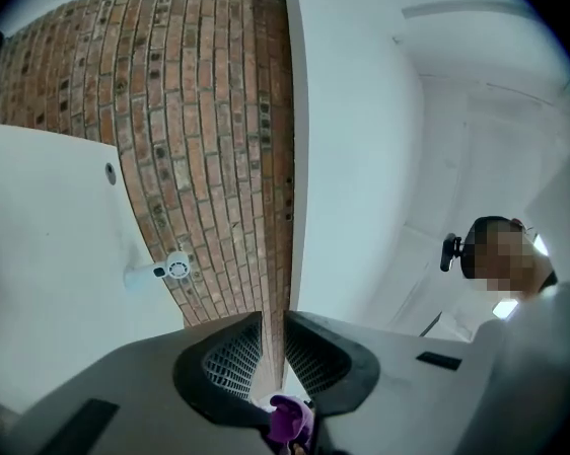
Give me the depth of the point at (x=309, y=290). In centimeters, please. Around 96.1 centimeters.
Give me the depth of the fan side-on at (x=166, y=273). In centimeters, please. Around 32.9 centimeters.
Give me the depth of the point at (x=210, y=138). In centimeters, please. Around 48.9 centimeters.
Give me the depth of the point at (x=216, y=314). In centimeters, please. Around 78.3 centimeters.
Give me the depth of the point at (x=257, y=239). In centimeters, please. Around 76.7 centimeters.
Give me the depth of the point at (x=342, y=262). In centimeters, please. Around 106.7 centimeters.
